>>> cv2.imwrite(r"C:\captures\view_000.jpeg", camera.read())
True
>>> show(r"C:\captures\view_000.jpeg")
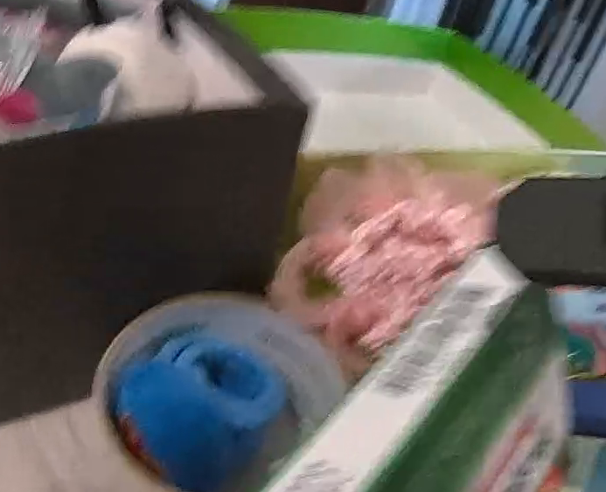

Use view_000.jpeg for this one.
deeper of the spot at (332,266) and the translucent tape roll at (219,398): spot at (332,266)
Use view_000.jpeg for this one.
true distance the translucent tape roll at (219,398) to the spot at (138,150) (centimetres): 8.1
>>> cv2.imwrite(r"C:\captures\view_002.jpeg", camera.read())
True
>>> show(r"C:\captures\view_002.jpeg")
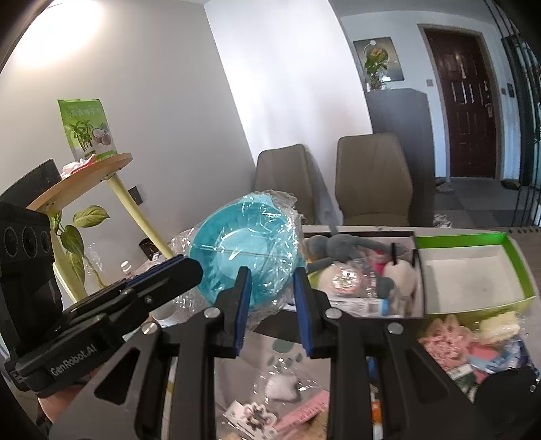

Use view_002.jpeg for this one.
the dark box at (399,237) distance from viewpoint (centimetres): 35.1
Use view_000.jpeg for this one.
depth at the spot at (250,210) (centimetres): 19.0
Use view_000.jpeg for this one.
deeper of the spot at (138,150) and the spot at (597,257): spot at (138,150)
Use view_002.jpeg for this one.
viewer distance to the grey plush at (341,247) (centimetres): 35.4
